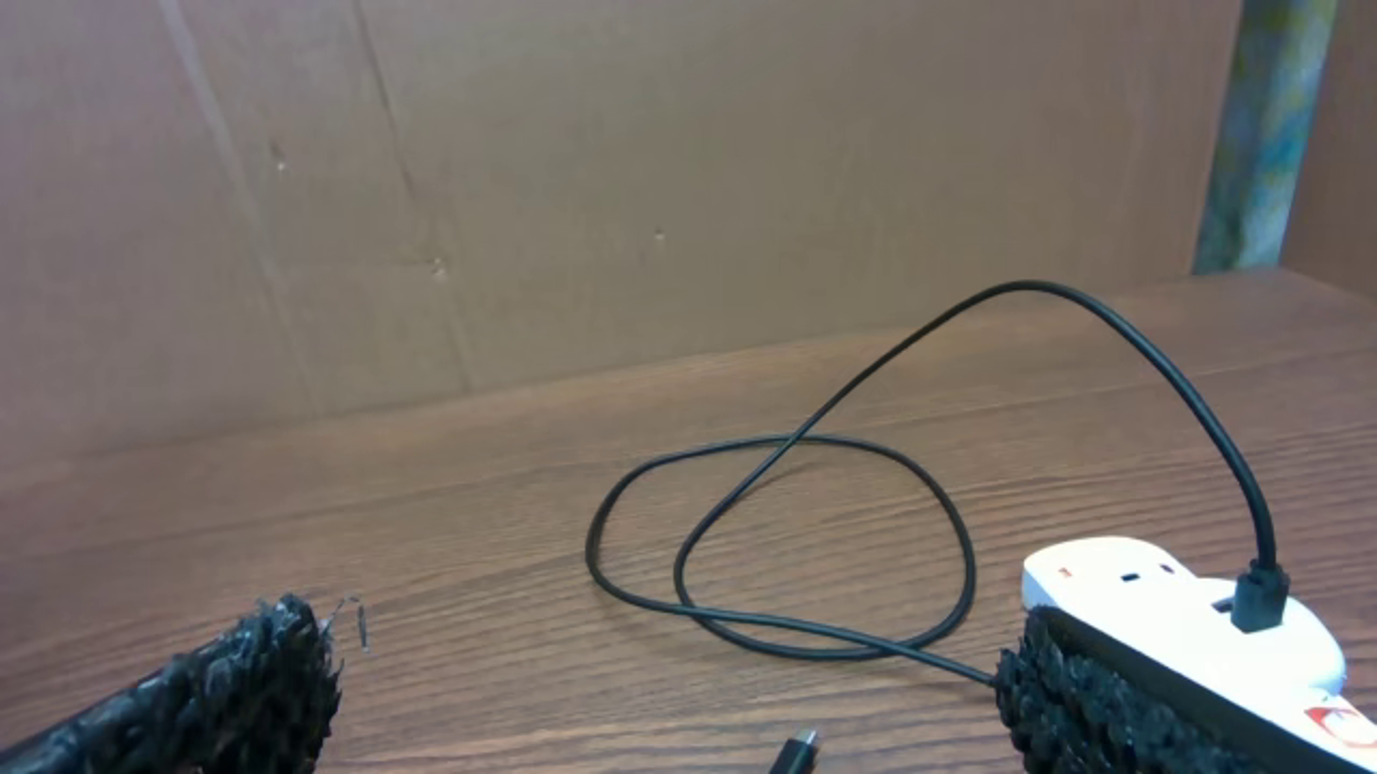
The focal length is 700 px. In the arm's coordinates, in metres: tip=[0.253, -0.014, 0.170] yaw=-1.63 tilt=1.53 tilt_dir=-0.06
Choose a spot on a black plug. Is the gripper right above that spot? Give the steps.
Black plug: at (1261, 592)
Where the gripper would land: below the picture
Gap right in the picture ≈ 0.118 m
Gap up in the picture ≈ 0.044 m
Picture right, in the arm's axes = (cos(yaw), sin(yaw)) = (cos(-1.63), sin(-1.63)) = (-0.059, -0.998)
Picture up, in the arm's axes = (-sin(yaw), cos(yaw)) = (0.998, -0.059)
Move = gap right × picture right + gap up × picture up = 0.118 × (-0.059, -0.998) + 0.044 × (0.998, -0.059) = (0.037, -0.120) m
Target = tip + move = (0.253, -0.014) + (0.037, -0.120) = (0.290, -0.134) m
Distance to move = √(0.037² + (-0.120)²) = 0.126 m
Lined up (within 0.02 m)? 0.126 ≥ 0.02, so no
